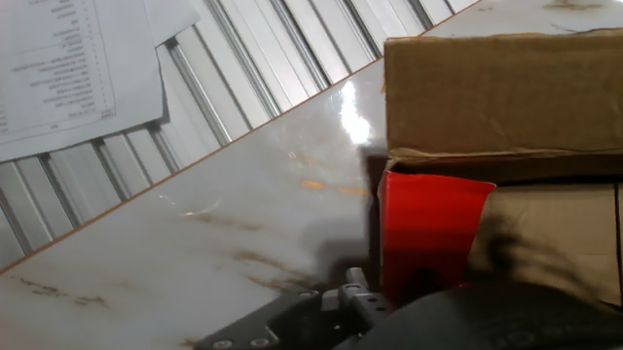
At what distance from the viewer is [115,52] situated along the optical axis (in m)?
0.348

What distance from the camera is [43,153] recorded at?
352 mm

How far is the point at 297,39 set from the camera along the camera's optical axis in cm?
34.4

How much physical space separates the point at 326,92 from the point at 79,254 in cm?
23.0

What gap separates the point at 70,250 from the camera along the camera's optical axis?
34.6cm

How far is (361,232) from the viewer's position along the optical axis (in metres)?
0.336

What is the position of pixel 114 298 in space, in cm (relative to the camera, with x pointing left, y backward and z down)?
(15.8, -34.3, 9.5)

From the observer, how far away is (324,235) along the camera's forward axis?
1.105 ft

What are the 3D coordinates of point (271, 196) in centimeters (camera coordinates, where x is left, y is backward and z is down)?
(3.6, -34.0, 1.5)

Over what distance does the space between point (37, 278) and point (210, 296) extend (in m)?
0.138

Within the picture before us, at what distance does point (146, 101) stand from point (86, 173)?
75mm

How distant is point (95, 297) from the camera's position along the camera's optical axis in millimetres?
344

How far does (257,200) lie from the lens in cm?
34.0

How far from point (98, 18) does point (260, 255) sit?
22.6cm

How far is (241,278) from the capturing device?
1.110ft

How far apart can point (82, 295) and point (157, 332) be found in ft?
0.216

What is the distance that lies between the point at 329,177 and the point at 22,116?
248 millimetres

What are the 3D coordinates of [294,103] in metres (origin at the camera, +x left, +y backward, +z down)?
(0.018, -0.343, -0.057)
